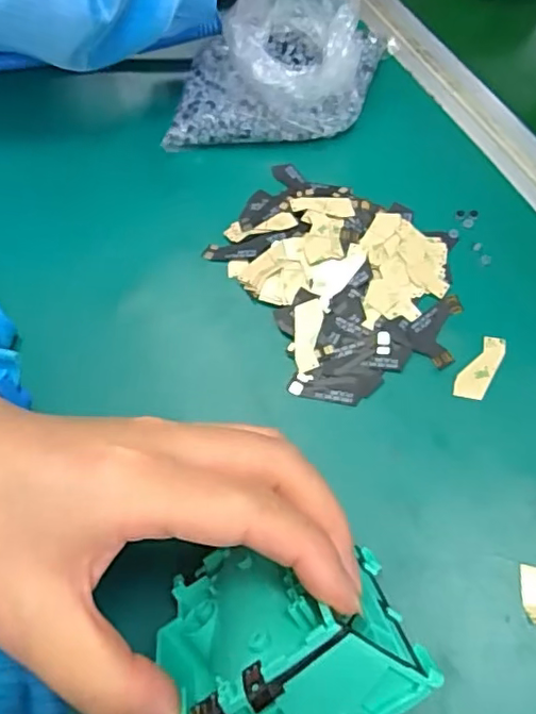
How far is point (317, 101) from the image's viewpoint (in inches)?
13.89

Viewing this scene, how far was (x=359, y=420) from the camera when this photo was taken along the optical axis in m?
0.296

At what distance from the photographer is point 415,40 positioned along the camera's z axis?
41.4 cm

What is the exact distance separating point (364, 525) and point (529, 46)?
36.6 centimetres

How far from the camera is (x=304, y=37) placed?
0.399m

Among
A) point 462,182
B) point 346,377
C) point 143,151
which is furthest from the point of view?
point 143,151

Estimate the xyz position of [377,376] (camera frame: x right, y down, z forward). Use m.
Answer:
(0.054, 0.008, 0.303)

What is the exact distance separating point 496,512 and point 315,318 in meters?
0.120

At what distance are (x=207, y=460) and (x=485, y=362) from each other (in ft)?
0.525

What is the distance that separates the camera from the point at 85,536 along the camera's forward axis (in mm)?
191

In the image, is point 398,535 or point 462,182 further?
point 462,182

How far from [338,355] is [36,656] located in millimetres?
176

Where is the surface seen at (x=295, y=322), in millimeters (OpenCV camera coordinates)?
(14, -19, 314)

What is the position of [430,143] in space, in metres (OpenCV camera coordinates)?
(0.102, -0.135, 0.365)

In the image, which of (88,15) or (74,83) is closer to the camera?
(88,15)

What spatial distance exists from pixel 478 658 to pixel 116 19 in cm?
35.8

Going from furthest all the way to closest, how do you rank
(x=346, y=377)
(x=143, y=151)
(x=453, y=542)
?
(x=143, y=151)
(x=346, y=377)
(x=453, y=542)

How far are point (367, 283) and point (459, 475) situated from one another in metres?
0.104

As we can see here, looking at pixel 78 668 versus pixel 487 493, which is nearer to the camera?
pixel 78 668

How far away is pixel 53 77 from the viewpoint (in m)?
0.431

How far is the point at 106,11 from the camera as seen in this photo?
0.309 meters

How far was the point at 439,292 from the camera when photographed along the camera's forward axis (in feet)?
1.039

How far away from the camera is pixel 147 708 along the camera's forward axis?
0.641 ft
